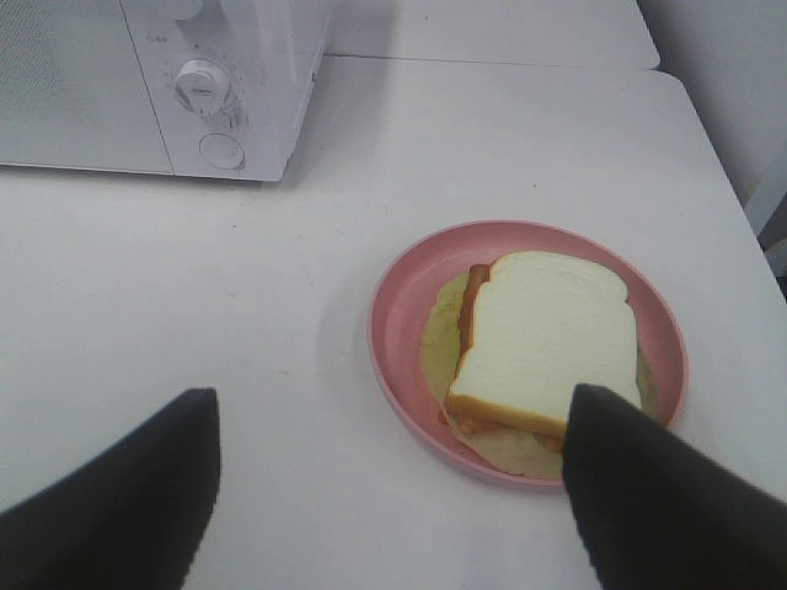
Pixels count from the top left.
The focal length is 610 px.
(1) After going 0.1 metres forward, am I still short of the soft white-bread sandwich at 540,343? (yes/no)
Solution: Yes.
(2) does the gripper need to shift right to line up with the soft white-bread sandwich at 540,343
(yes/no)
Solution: Yes.
